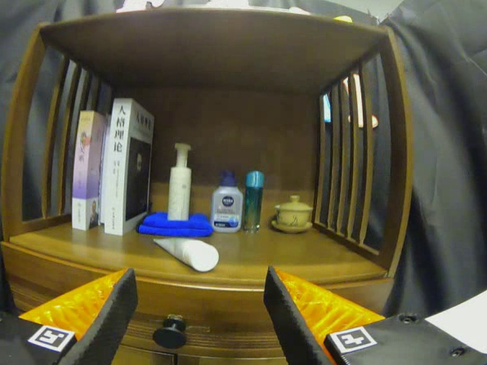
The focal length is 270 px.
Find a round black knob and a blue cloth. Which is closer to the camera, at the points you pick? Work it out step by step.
Round black knob: at (171, 337), depth ≈ 22.8 cm
Blue cloth: at (156, 224), depth ≈ 46.7 cm
Comparison: 22.8 < 46.7
Answer: round black knob
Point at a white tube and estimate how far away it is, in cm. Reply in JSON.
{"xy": [196, 253], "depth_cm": 29.5}
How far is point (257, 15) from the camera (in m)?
0.31
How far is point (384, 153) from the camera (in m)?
0.99
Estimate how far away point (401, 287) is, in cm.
77.0
